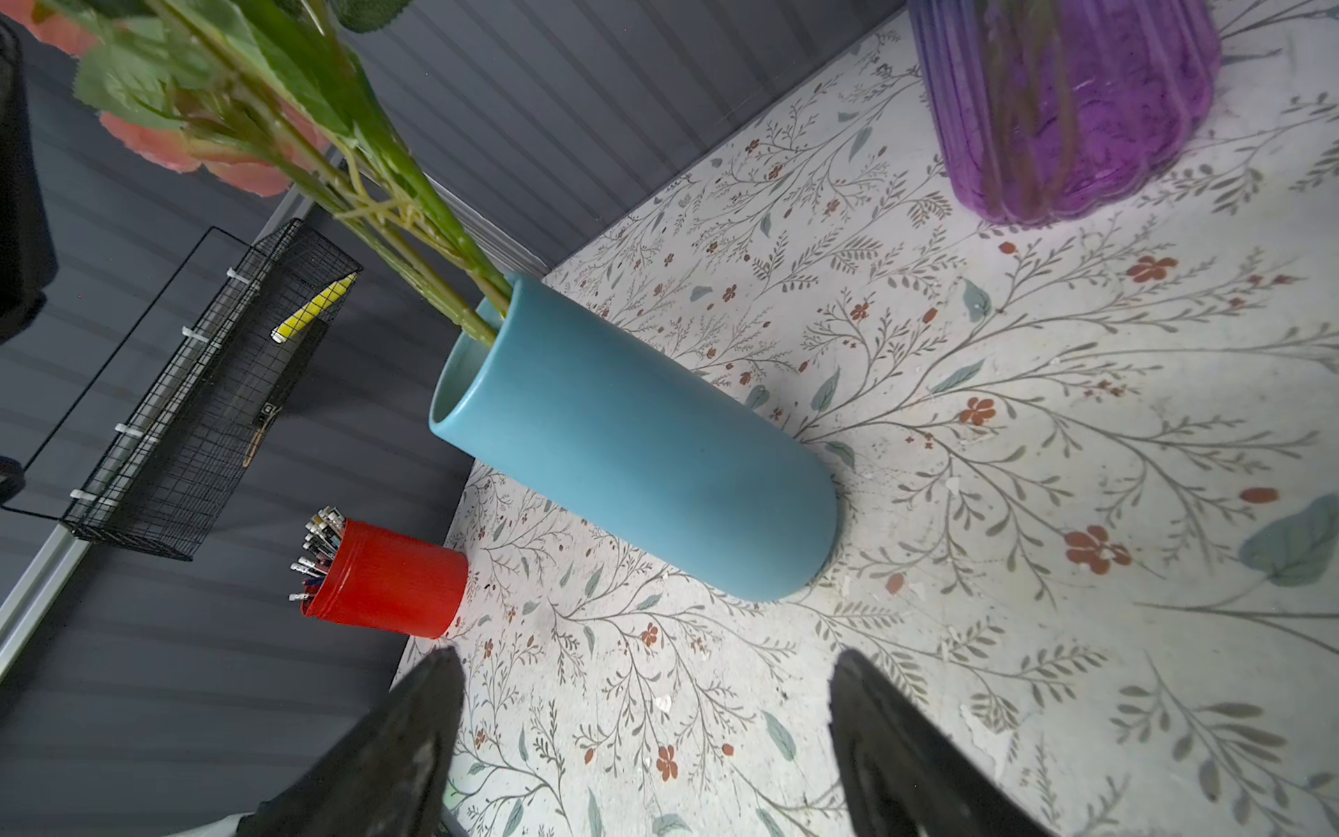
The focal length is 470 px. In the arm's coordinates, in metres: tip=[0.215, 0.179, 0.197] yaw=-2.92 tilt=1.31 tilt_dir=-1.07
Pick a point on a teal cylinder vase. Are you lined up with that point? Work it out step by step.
Teal cylinder vase: pixel (574, 408)
Where the gripper would land if it went straight down: (964, 759)
Error right in the image ≈ -0.038 m
Error up in the image ≈ 0.094 m
Image right, in the arm's axes = (cos(yaw), sin(yaw)) = (cos(-2.92), sin(-2.92)) = (-0.976, -0.220)
Image up, in the arm's axes = (-sin(yaw), cos(yaw)) = (0.220, -0.976)
Move = error right × image right + error up × image up = -0.038 × (-0.976, -0.220) + 0.094 × (0.220, -0.976) = (0.058, -0.083) m
Target = tip + move = (0.215, 0.179) + (0.058, -0.083) = (0.273, 0.096) m
Distance to move = √(0.058² + (-0.083)²) = 0.101 m
Lined up (within 0.02 m)? 0.101 ≥ 0.02, so no
